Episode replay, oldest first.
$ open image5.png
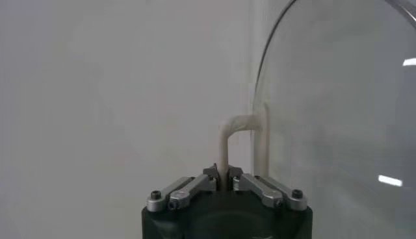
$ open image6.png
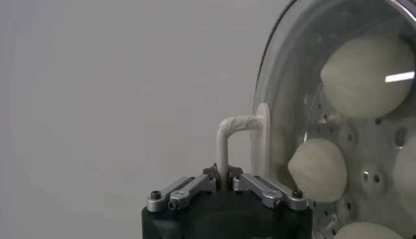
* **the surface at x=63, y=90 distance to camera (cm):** 48.3
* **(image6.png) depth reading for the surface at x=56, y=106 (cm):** 47.9
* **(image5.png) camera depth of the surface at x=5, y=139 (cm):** 52.5
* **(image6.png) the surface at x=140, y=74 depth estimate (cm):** 51.4
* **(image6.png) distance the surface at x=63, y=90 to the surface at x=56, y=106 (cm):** 3.8
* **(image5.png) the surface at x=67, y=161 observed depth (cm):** 51.5
